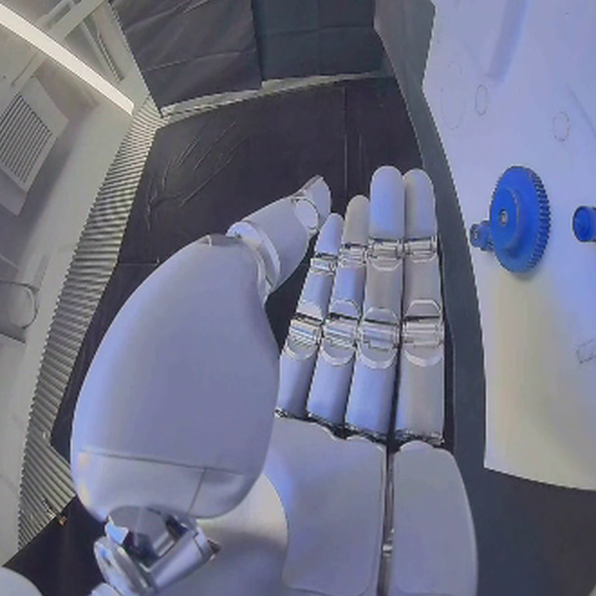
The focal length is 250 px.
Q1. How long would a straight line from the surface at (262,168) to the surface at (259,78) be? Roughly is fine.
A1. 0.54 meters.

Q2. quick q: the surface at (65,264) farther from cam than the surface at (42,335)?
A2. Yep.

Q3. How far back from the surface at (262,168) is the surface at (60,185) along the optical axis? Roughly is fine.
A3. 0.30 meters.

